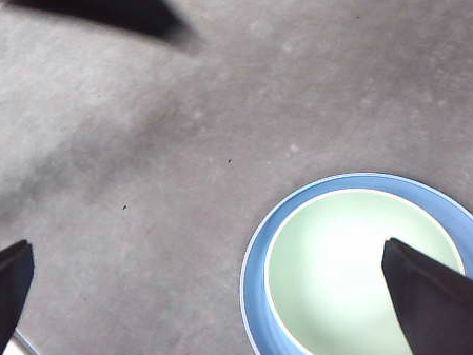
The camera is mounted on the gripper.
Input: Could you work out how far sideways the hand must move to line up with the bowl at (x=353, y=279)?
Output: 0.121 meters right
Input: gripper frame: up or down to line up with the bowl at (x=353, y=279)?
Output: down
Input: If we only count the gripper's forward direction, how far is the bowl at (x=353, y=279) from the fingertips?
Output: about 0.223 meters
